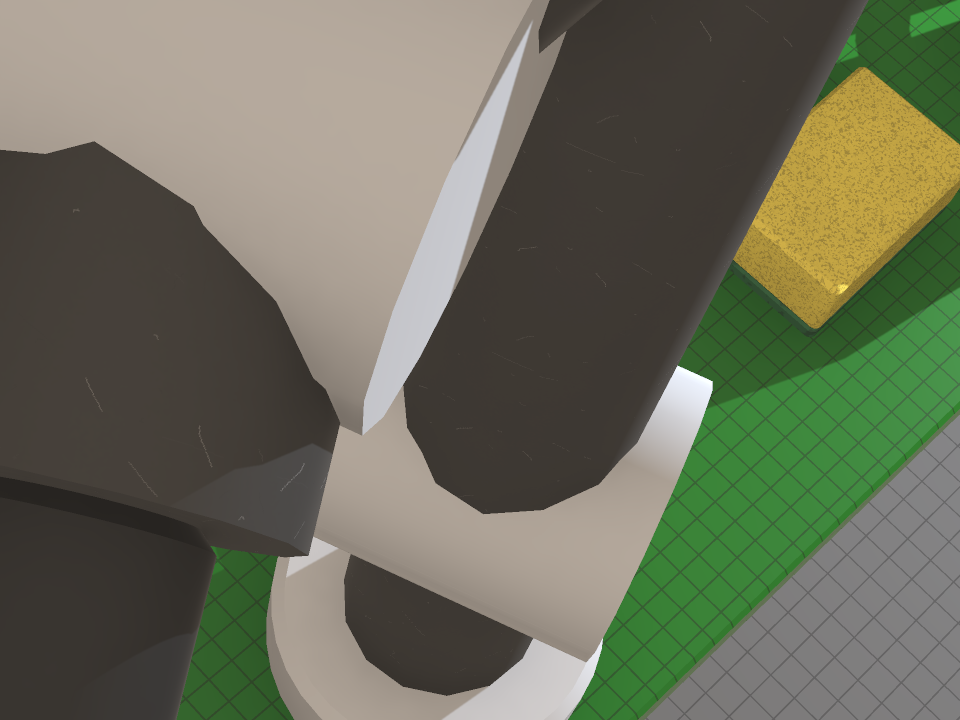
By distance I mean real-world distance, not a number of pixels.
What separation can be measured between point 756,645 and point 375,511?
88.1 cm

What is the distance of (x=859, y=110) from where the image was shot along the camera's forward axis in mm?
766

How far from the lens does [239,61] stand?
0.250 m

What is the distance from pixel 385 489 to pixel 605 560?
0.060 meters

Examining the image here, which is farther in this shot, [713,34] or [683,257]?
[683,257]

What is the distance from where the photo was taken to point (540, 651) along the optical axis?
2.107 ft

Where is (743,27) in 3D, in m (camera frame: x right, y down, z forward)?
(0.045, -0.057, 0.335)

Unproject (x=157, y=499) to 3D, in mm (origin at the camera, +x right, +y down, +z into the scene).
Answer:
(-41, 18, 251)

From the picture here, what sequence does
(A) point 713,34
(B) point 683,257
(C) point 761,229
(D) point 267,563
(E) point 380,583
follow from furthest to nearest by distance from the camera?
(C) point 761,229, (D) point 267,563, (E) point 380,583, (B) point 683,257, (A) point 713,34

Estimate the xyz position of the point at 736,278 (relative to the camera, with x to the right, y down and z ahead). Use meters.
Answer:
(0.100, -0.032, 0.764)

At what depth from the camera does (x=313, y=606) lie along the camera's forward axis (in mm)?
637

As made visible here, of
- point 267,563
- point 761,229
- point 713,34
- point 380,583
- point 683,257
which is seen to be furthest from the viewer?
point 761,229

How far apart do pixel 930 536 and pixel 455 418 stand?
1.001 meters

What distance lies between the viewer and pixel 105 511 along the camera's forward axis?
26.2 centimetres

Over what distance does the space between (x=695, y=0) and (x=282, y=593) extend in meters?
0.353

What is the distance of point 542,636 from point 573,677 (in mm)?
112

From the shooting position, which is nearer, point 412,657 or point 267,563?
point 412,657

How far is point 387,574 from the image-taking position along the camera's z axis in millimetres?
572

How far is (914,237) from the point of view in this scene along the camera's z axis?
781 mm

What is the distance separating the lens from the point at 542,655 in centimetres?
64.2

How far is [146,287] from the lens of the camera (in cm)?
25.3

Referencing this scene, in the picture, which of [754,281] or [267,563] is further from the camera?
[754,281]

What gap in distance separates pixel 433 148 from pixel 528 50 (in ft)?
0.114
